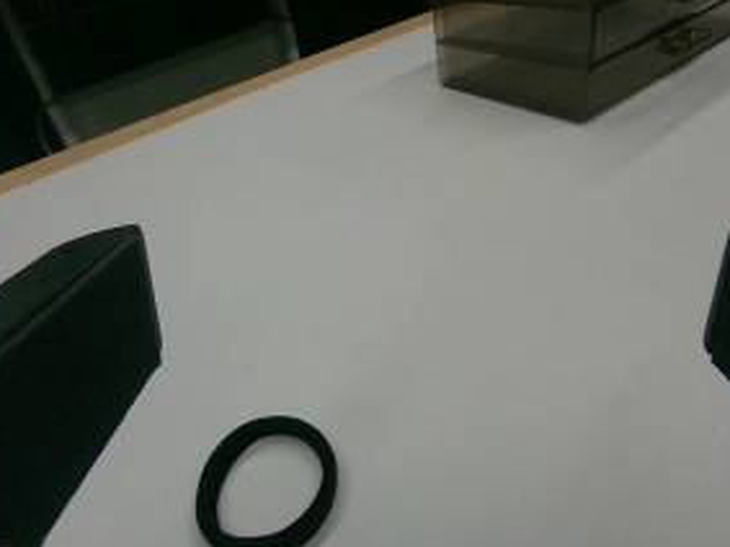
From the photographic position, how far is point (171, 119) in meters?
0.493

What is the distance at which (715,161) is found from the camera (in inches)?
11.55

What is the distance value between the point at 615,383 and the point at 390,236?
13.4 centimetres

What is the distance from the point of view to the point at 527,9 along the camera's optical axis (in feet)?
1.109

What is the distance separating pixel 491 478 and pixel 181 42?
1822mm

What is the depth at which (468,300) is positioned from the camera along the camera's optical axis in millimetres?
239

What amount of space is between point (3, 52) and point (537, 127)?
1.633 meters

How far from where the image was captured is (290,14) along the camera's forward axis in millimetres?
1775

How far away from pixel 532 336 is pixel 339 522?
10.0 centimetres

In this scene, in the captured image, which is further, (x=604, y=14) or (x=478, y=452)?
(x=604, y=14)

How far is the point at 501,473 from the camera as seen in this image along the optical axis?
0.175 metres

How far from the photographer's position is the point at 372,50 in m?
0.556

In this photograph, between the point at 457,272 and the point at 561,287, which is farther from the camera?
the point at 457,272

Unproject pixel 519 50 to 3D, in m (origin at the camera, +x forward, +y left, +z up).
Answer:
(0.356, -0.101, 0.146)

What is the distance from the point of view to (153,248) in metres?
0.321

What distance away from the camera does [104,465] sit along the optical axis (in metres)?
0.205

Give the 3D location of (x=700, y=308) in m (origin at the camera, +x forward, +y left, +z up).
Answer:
(0.213, -0.132, -0.014)

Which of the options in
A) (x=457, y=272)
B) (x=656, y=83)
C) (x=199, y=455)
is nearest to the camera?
(x=199, y=455)

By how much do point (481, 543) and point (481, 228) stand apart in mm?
159

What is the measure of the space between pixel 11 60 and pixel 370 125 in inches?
60.11

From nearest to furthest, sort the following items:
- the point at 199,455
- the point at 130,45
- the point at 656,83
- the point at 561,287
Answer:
the point at 199,455
the point at 561,287
the point at 656,83
the point at 130,45

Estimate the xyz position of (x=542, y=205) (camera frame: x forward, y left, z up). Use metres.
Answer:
(0.287, -0.093, 0.036)

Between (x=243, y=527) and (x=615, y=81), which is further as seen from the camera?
(x=615, y=81)
